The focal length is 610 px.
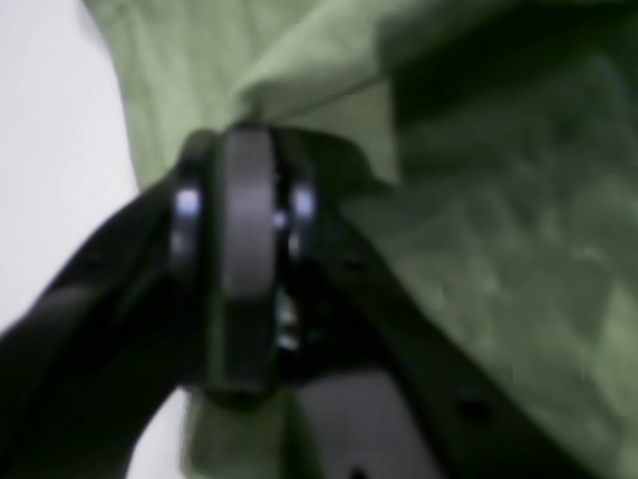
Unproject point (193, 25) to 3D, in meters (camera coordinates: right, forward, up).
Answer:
(-0.033, 0.154, 0.056)

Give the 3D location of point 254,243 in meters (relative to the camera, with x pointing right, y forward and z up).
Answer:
(-0.010, 0.094, -0.001)

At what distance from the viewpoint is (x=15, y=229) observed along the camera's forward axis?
0.218 meters

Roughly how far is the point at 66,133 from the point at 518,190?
14.7 cm

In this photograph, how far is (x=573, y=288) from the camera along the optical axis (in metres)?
0.109

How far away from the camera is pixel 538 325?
0.368 ft

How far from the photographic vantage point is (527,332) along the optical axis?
0.113m

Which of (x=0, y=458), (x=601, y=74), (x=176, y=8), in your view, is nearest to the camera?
(x=0, y=458)

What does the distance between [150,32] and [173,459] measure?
0.121 meters

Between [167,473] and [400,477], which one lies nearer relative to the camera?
[400,477]

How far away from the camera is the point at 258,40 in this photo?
14.4 centimetres

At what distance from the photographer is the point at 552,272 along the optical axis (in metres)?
0.110

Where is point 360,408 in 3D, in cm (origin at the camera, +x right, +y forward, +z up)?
(0.5, 8.1, -2.2)

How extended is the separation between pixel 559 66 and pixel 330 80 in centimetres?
3.9

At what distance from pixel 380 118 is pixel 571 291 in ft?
0.149

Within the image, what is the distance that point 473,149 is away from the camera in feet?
0.383

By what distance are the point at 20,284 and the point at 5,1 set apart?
10.8cm

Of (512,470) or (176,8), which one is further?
(176,8)

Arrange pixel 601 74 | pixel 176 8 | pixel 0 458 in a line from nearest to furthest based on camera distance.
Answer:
1. pixel 0 458
2. pixel 601 74
3. pixel 176 8

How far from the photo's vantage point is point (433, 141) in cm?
11.9

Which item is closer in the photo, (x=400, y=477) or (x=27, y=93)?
(x=400, y=477)

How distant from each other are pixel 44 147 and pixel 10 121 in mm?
27

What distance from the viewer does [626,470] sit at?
0.106 m
